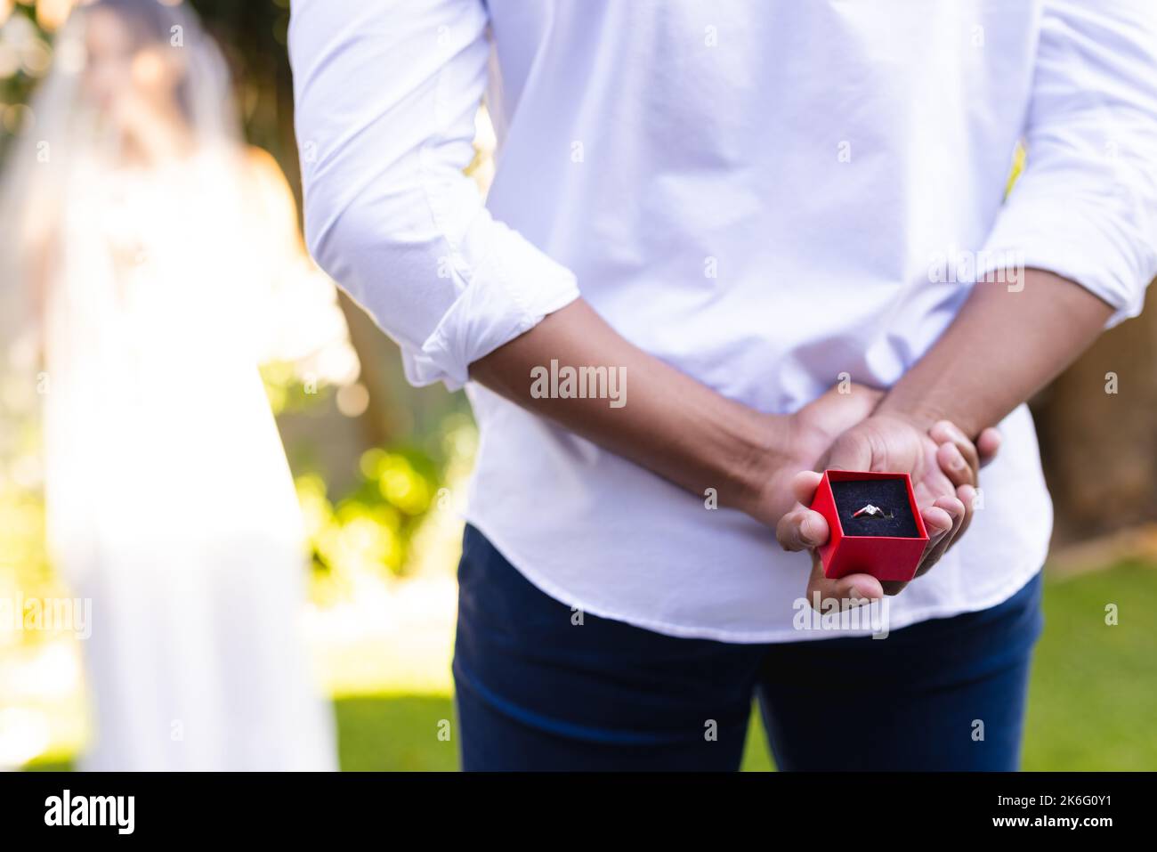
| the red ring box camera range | 1.120 m |
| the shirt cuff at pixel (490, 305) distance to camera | 1.156 m |
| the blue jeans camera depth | 1.276 m |
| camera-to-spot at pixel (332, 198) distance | 1.165 m |
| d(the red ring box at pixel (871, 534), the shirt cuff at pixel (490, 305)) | 0.291 m |
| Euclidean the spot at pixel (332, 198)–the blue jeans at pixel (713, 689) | 0.448 m |
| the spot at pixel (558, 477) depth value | 1.262 m |
